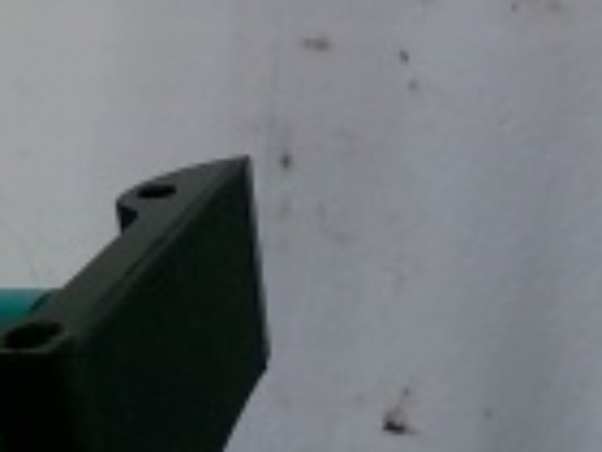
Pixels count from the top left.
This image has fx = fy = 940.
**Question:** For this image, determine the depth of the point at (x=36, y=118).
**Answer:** Somewhere near 27.1 centimeters.

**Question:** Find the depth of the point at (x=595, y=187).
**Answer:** It's roughly 23.0 centimeters from the lens.

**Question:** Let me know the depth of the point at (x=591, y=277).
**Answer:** 23.2 centimeters.

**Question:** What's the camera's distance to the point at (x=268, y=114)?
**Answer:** I'd say 25.3 centimeters.

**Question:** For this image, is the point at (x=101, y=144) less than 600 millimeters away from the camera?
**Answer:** yes

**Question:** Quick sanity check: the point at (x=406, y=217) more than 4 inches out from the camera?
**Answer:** yes

